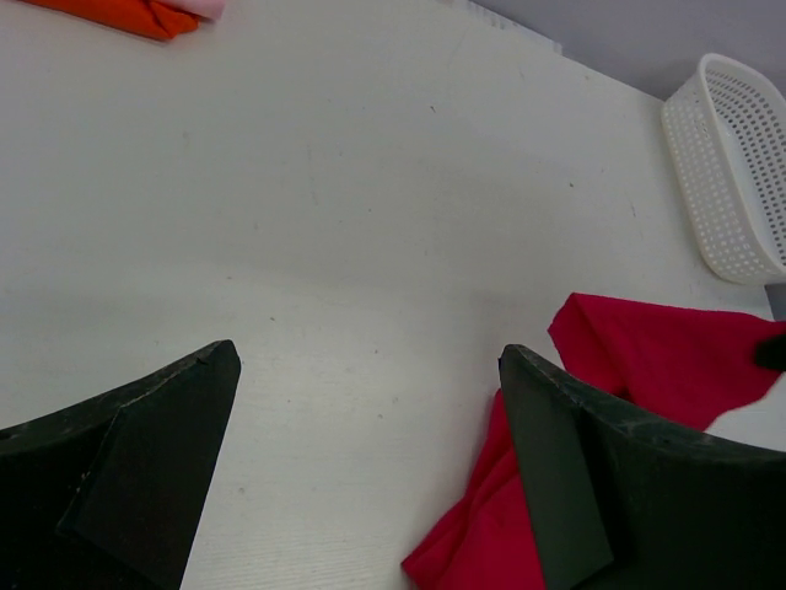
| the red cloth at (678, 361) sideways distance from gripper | right by 0.209 m |
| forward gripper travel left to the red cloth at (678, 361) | 0.097 m |
